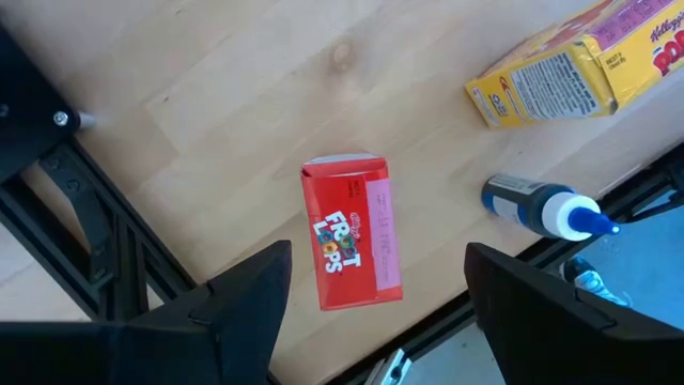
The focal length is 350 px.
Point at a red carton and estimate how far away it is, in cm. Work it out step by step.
Pixel: (345, 180)
Edges: (311, 235), (392, 224)
Size in pixels = √((392 − 311)² + (235 − 224)²) = 82 px
True size ≈ 3.9 cm
Depth = focal length × true size ÷ size in pixels = 350 × 3.9 ÷ 82 = 16.6 cm
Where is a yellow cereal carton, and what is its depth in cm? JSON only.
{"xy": [592, 62], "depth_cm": 15.7}
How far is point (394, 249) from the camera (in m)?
0.168
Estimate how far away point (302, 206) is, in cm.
28.7
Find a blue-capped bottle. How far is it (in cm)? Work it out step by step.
Pixel: (545, 206)
Edges: (546, 235), (556, 184)
Size in pixels = √((556 − 546)² + (235 − 184)²) = 52 px
True size ≈ 3.3 cm
Depth = focal length × true size ÷ size in pixels = 350 × 3.3 ÷ 52 = 22.2 cm
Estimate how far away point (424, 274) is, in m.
0.303
